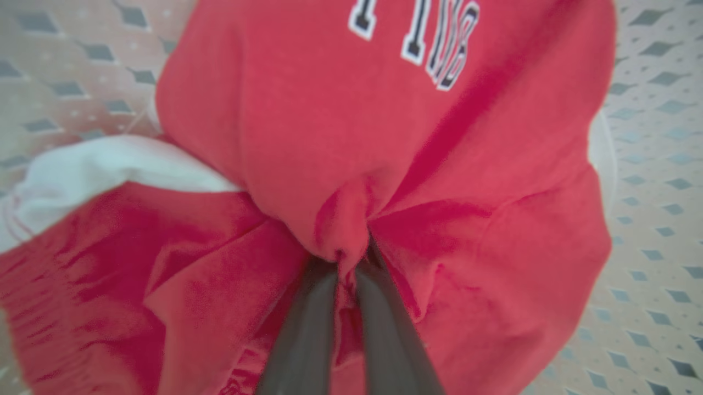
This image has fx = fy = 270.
Q: Looking at this photo, what's the depth of the spot at (642, 129), in cm? Reply in plain English.
A: 16.2 centimeters.
Q: How far is it from the spot at (617, 140) over to the spot at (642, 129), in cm? Reply in plain English.
A: They're about 1.7 centimeters apart.
Q: What's the range from the camera to the spot at (633, 223), in cm? Reply in plain English.
A: The camera is 17.8 centimeters from the spot at (633, 223).
